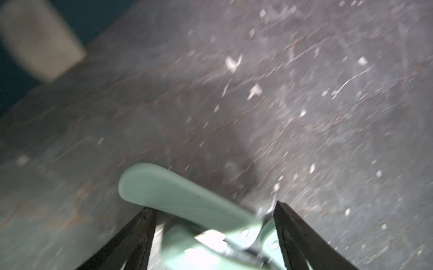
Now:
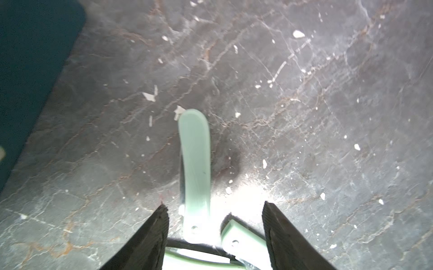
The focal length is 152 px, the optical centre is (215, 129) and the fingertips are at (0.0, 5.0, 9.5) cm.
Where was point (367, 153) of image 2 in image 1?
[384, 181]
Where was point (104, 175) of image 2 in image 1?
[155, 135]
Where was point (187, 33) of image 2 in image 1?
[283, 18]
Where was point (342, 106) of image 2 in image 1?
[377, 135]
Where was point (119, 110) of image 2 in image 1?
[197, 65]
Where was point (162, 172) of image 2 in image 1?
[220, 150]
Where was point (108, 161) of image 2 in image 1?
[165, 119]
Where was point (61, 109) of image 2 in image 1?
[130, 39]
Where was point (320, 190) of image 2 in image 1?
[347, 206]
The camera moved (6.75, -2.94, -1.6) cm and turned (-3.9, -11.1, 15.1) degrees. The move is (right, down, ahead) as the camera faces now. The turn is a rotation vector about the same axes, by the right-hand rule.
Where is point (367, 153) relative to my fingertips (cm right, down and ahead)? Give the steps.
In image 1: (384, 181)
Lens distortion: small
Without the rotation = (384, 181) rotated by (3.9, 11.1, -15.1) degrees = (476, 121)
Shift in x = 476 − 367 = 109 px
Pixels from centre = 476 − 215 = 261 px
Depth = (focal length × move right − pixels from centre × move ahead) / shift = (152 × 6.75 − 261 × (-1.6)) / 109 = (1026 − (-417.6)) / 109 = 1443.6 / 109 = 13.2 cm
Right of the camera = (x − centre x) × depth / focal length = (367 − 215) × 13.2 / 152 = 13.2 cm
Down from the camera = (y − centre y) × depth / focal length = (153 − 129) × 13.2 / 152 = 2.1 cm
Offset = (right, down, depth) − fingertips = (13.2, 2.1, 13.2) − (0.0, 5.0, 9.5) = (13.2, -2.9, 3.7) cm
Would closing now pinch that exact spot? no
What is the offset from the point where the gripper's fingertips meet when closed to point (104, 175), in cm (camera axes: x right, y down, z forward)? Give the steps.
In image 1: (155, 135)
Lens distortion: small
Without the rotation = (155, 135) rotated by (3.9, 11.1, -15.1) degrees = (189, 136)
Shift in x = 189 − 104 = 85 px
Pixels from centre = 189 − 215 = -26 px
Depth = (focal length × move right − pixels from centre × move ahead) / shift = (152 × 6.75 − (-26) × (-1.6)) / 85 = (1026 − 41.6) / 85 = 984.4 / 85 = 11.6 cm
Right of the camera ≈ -8.5 cm
Down from the camera ≈ 3.3 cm
Offset = (right, down, depth) − fingertips = (-8.5, 3.3, 11.6) − (0.0, 5.0, 9.5) = (-8.5, -1.7, 2.1) cm
Would closing now pinch that exact spot? no
